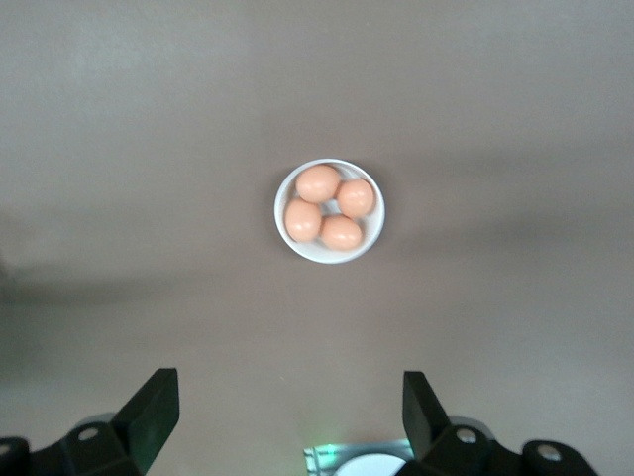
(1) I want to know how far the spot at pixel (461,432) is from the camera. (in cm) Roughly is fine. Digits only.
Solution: 11
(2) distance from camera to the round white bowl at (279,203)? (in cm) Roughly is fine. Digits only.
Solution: 43
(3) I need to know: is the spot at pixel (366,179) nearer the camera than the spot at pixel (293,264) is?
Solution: Yes
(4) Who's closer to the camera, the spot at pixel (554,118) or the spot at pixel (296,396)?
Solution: spot at pixel (554,118)
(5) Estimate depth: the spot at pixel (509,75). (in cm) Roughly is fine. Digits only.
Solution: 41
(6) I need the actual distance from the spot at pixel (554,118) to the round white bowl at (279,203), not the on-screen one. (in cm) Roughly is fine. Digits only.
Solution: 32
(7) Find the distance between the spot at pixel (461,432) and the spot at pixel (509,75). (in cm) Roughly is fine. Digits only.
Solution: 42
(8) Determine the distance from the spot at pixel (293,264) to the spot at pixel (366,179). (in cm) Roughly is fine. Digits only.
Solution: 15
